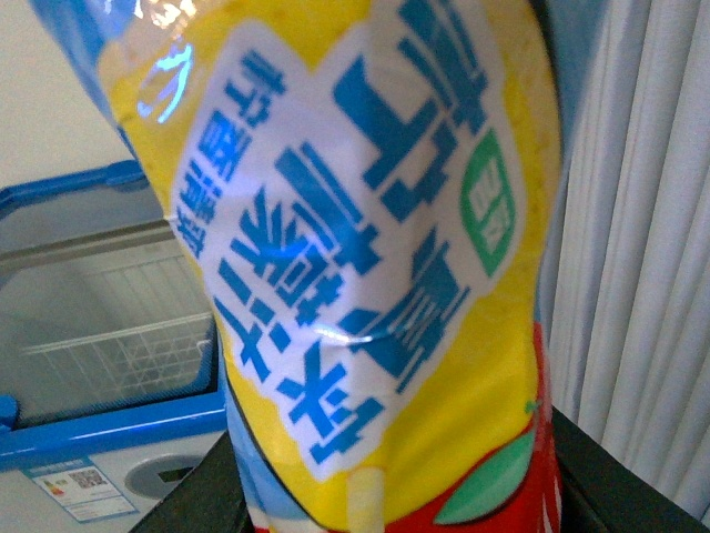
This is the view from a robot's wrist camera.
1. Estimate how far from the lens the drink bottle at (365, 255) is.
About 2.1 inches
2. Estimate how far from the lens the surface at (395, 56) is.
About 1.9 inches
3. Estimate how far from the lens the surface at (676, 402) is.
About 16.4 inches
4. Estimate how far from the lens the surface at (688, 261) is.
About 14.1 inches
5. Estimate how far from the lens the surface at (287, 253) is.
About 2.1 inches
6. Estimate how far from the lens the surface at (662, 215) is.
About 14.3 inches
